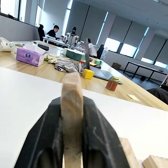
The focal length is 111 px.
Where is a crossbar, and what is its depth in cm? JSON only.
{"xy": [72, 101], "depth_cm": 5.9}
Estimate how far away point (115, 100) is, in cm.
44.3
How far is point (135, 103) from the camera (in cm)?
48.0
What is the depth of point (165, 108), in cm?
58.2
